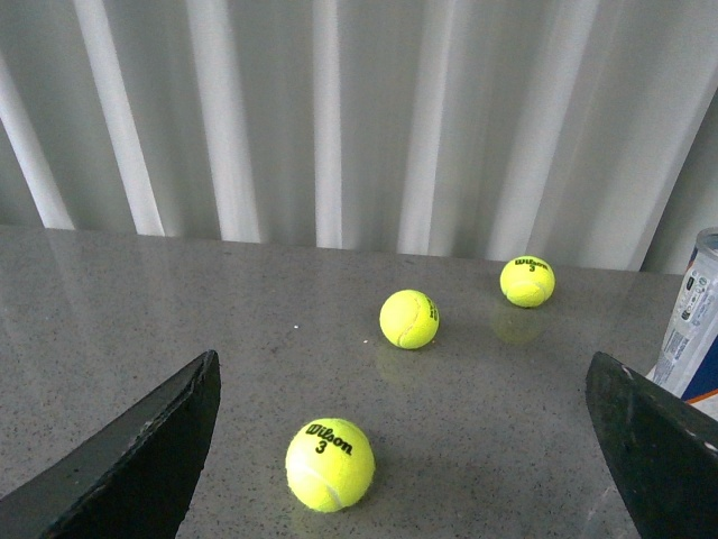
The end effector reaches the ball at (328, 465) with its fingertips after moving 3cm left, 21cm down and 13cm forward.
For alignment with the can at (696, 326), the direction of travel is right.
The forward offset of the can at (696, 326) from the gripper's fingertips along the gripper's pointing direction is 19cm.
